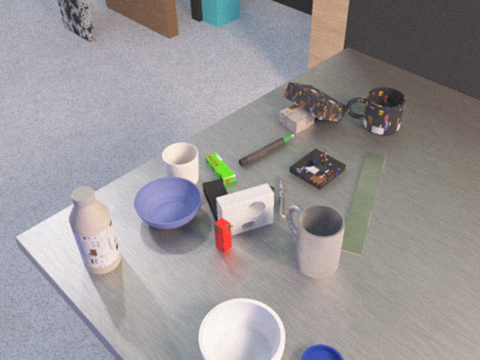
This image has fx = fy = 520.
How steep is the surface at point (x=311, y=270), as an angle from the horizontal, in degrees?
90 deg

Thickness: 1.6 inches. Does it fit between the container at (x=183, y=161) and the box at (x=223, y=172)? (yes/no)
no

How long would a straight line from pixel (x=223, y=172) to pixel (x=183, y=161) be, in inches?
3.1 inches

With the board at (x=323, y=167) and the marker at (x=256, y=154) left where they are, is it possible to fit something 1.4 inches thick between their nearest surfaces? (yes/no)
yes

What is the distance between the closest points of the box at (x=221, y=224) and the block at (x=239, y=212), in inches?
0.3 inches

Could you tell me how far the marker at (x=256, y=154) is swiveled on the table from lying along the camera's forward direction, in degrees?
53 deg

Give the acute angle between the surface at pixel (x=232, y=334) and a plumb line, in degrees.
90 deg

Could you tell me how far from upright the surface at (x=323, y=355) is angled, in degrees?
88 deg

